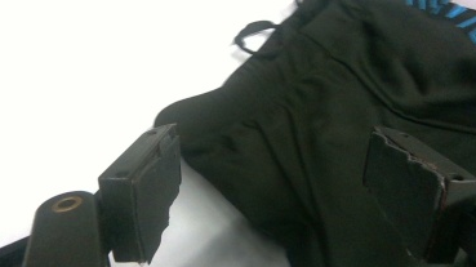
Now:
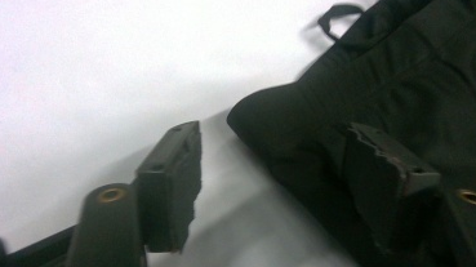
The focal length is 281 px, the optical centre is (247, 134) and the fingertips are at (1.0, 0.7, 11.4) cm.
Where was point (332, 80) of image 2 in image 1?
[246, 84]
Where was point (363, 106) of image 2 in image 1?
[271, 102]
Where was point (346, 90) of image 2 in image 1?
[257, 92]
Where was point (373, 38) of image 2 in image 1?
[281, 45]
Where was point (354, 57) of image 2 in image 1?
[265, 64]
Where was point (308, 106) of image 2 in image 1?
[225, 108]
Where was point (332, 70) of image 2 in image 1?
[246, 77]
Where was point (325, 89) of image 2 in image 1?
[239, 92]
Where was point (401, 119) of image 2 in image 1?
[304, 109]
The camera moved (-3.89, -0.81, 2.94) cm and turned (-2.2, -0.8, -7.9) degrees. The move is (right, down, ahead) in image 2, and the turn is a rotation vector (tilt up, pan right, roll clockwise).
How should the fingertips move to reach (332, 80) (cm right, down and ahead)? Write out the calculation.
Match in image 1: (246, 84)
Lens distortion: small
Without the rotation = (246, 84) rotated by (2.2, 0.8, 7.9) degrees = (258, 73)
Parallax in x = 258 - 332 = -74 px
Pixels from centre = 258 - 247 = 11 px
Depth = (focal length * move right - pixels from centre * move ahead) / parallax = (281 * (-3.89) - 11 * 2.94) / (-74) = (-1093.09 - 32.34) / (-74) = -1125.43 / (-74) = 15.2 cm
Right of the camera = (x - centre x) * depth / focal length = (332 - 247) * 15.2 / 281 = 4.6 cm
Down from the camera = (y - centre y) * depth / focal length = (80 - 134) * 15.2 / 281 = -2.9 cm
Offset = (right, down, depth) - fingertips = (4.6, -2.9, 15.2) - (1.0, 0.7, 11.4) = (3.6, -3.6, 3.8) cm
If I closed now, would that point be between the fingertips? no
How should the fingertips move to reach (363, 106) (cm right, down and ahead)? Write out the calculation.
Match in image 1: (271, 102)
Lens distortion: small
Without the rotation = (271, 102) rotated by (2.2, 0.8, 7.9) degrees = (280, 95)
Parallax in x = 280 - 363 = -83 px
Pixels from centre = 280 - 247 = 33 px
Depth = (focal length * move right - pixels from centre * move ahead) / parallax = (281 * (-3.89) - 33 * 2.94) / (-83) = (-1093.09 - 97.02) / (-83) = -1190.11 / (-83) = 14.3 cm
Right of the camera = (x - centre x) * depth / focal length = (363 - 247) * 14.3 / 281 = 5.9 cm
Down from the camera = (y - centre y) * depth / focal length = (106 - 134) * 14.3 / 281 = -1.4 cm
Offset = (right, down, depth) - fingertips = (5.9, -1.4, 14.3) - (1.0, 0.7, 11.4) = (4.9, -2.1, 2.9) cm
If I closed now, would that point be between the fingertips? no
